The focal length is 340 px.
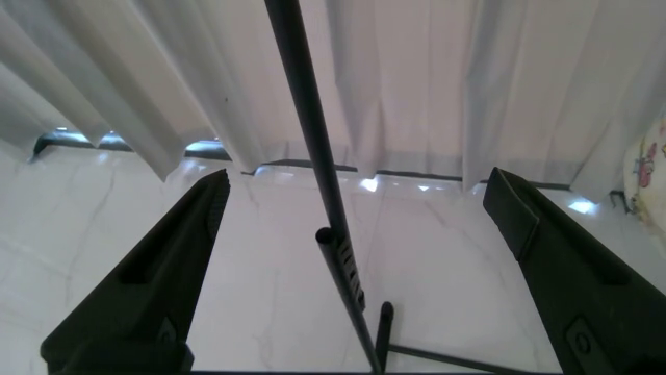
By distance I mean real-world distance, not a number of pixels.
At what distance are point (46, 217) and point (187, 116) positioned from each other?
2.876ft

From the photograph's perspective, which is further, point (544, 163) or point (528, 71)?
point (544, 163)

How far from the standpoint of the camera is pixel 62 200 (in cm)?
166.4

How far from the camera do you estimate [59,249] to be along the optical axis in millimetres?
1469

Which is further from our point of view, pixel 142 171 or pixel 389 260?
pixel 142 171

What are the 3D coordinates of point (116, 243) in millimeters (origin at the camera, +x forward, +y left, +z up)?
(1433, 913, -231)

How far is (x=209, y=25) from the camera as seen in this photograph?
1.04 metres

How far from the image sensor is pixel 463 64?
97.4 centimetres

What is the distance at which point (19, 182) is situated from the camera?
1.81 m

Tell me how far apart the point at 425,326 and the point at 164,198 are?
1.23 m

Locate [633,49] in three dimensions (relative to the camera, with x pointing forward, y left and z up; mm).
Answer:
(850, -771, 355)

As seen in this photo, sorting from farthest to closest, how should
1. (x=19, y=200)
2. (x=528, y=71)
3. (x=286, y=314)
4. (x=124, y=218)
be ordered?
(x=19, y=200)
(x=124, y=218)
(x=286, y=314)
(x=528, y=71)

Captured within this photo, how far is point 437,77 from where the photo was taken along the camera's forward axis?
1.03 metres

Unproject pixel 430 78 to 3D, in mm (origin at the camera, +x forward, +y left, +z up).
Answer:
(1036, -308, 339)

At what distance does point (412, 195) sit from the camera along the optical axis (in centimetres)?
132.1

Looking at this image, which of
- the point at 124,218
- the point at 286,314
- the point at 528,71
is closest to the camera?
the point at 528,71

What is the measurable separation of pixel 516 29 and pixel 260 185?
1083mm

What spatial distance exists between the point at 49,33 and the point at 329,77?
37.01 inches

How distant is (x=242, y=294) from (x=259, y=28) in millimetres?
876

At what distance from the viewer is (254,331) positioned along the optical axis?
1.09 m

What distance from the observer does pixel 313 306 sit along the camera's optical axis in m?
1.11

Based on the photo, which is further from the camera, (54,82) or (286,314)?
(54,82)

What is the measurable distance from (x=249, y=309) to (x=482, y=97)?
3.336 ft
